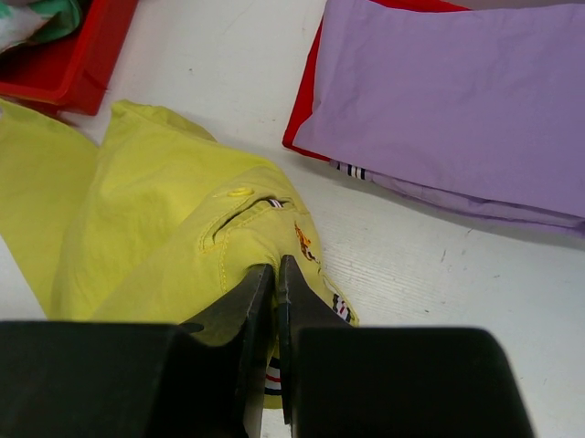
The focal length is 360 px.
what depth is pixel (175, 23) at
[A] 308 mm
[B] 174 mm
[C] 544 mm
[C]
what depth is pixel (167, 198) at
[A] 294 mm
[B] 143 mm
[A]
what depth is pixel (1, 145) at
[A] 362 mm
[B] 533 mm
[B]
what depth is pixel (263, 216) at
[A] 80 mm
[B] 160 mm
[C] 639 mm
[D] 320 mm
[B]
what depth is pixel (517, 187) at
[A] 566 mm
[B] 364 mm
[B]
